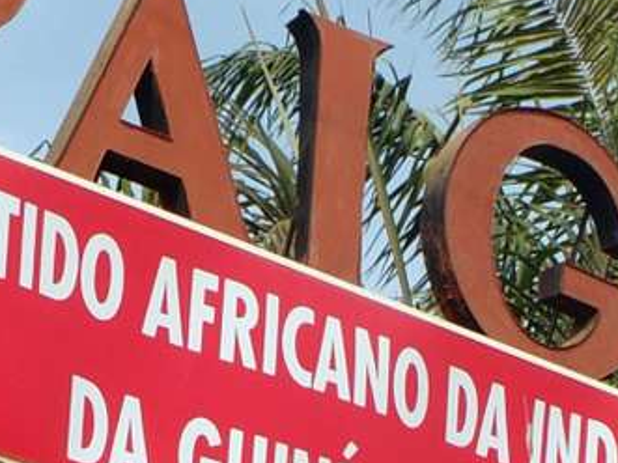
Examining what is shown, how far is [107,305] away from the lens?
27.0 ft

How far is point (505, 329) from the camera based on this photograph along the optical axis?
31.8ft

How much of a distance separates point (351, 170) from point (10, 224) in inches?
80.7

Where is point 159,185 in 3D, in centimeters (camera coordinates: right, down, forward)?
(-48, -15, 921)

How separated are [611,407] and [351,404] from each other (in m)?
1.18

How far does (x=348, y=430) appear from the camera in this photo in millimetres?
8700

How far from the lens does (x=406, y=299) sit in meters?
19.3

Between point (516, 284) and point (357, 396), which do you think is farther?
point (516, 284)

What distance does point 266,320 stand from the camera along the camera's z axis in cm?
863

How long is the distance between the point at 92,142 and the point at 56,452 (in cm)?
142

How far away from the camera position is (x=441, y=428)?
8.98 metres

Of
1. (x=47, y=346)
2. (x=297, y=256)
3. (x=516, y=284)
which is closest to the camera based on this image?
(x=47, y=346)

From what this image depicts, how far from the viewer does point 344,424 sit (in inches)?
342

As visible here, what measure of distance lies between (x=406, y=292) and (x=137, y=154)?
10.1 metres

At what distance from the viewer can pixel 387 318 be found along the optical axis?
8.98 metres

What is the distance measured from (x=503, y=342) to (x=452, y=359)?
448mm

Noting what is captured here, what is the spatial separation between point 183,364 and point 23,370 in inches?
23.4

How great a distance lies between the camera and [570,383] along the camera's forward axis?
31.1ft

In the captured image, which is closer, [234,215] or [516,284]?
[234,215]

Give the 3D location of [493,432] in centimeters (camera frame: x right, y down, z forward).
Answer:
(58, 63, 912)

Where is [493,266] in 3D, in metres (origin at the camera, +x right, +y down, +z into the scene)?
(0.64, 0.12, 10.08)

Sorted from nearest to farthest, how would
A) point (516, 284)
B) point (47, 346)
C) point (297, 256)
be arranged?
point (47, 346) < point (297, 256) < point (516, 284)

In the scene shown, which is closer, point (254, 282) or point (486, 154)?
point (254, 282)
